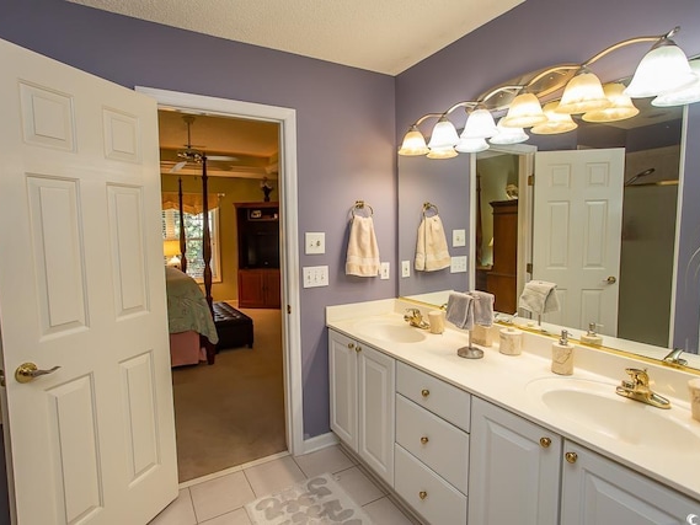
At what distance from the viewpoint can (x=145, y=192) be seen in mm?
1778

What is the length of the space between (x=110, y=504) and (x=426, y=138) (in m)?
2.56

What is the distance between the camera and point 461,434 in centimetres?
146

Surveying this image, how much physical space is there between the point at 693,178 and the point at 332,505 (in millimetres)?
2077

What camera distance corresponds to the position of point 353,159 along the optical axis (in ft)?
8.15

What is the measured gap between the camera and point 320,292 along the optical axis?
7.99 feet

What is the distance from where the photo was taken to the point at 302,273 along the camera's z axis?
2.36m

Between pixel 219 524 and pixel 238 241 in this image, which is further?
pixel 238 241

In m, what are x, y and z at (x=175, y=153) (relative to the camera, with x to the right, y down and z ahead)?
(-2.63, -1.64, 5.63)

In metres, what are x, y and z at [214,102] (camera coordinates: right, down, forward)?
(-0.72, -0.85, 2.00)

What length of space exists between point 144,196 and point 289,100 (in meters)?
1.01

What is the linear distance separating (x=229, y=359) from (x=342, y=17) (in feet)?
11.4

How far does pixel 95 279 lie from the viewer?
1561 mm

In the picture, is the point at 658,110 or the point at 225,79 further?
the point at 225,79

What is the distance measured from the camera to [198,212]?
676cm

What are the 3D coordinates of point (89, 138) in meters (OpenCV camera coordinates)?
(-1.07, -0.51, 1.53)

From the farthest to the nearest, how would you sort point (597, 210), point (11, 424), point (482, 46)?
1. point (482, 46)
2. point (597, 210)
3. point (11, 424)

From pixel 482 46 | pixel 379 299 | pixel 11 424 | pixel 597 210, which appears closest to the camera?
pixel 11 424

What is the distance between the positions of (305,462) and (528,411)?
159 cm

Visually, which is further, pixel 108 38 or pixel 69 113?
pixel 108 38

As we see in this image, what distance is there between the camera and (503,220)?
2.03 meters

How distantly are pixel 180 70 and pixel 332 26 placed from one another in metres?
0.82

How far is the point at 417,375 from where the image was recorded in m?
1.69
